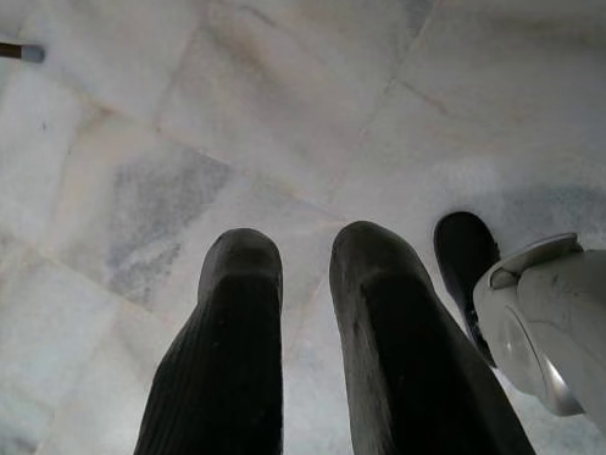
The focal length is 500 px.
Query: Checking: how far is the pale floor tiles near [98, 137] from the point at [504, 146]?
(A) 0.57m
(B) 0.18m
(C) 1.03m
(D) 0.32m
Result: (A) 0.57m
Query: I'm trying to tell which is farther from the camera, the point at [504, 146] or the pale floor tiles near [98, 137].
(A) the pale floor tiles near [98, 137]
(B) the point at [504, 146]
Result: (A) the pale floor tiles near [98, 137]
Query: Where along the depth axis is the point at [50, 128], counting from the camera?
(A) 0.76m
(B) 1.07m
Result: (A) 0.76m
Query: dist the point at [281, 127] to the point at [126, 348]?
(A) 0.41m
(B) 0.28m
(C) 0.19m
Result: (A) 0.41m
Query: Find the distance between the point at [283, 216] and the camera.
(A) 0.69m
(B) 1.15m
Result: (A) 0.69m
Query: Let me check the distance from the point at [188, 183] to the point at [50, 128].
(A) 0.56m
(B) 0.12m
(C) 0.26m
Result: (C) 0.26m
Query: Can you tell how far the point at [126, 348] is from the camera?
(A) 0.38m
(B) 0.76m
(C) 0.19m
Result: (B) 0.76m
